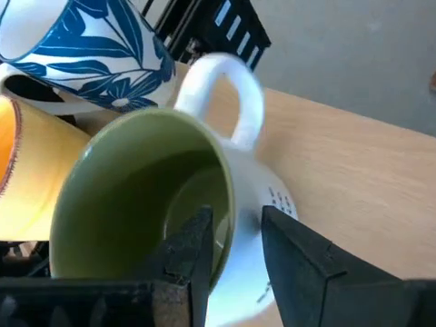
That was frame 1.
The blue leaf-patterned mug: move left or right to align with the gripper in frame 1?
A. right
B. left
A.
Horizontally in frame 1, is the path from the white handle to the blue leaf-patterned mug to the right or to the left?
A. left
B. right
A.
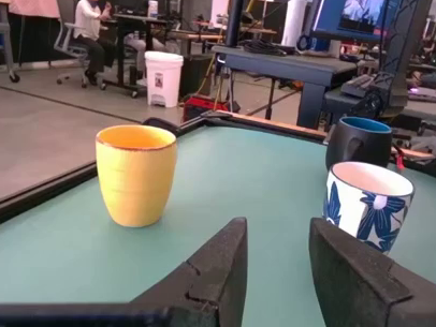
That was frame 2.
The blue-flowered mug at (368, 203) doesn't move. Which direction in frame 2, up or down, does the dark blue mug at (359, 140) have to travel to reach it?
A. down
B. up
A.
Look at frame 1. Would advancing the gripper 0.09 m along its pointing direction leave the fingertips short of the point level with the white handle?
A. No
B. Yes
A.
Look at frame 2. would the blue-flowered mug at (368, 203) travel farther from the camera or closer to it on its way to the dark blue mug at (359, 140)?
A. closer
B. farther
B.
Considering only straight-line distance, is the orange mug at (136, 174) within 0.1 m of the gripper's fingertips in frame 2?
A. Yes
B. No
B.
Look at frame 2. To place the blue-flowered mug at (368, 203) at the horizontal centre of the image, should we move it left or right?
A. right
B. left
B.
